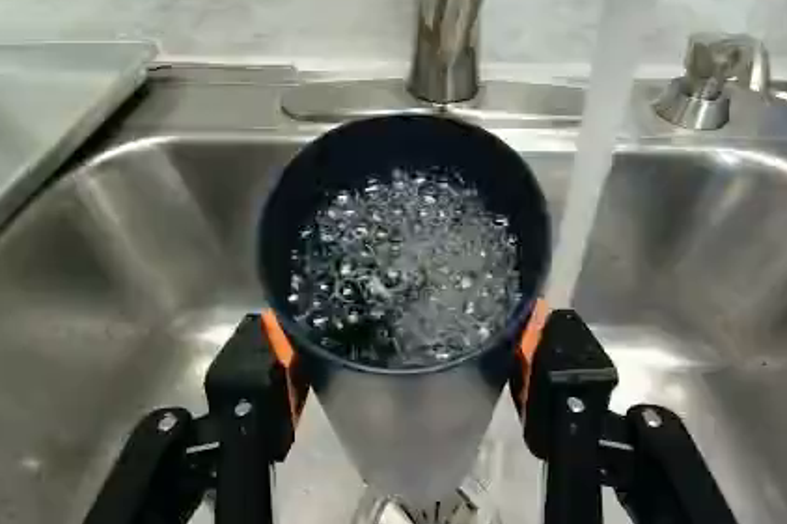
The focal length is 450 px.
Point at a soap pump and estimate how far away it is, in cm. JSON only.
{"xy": [707, 79], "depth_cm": 31.5}
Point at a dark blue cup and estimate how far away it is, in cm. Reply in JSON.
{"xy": [280, 215], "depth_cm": 12.2}
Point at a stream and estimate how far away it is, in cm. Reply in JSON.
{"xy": [607, 103], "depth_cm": 12.4}
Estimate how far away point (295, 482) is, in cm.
35.9
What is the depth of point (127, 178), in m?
0.334
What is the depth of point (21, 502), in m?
0.264
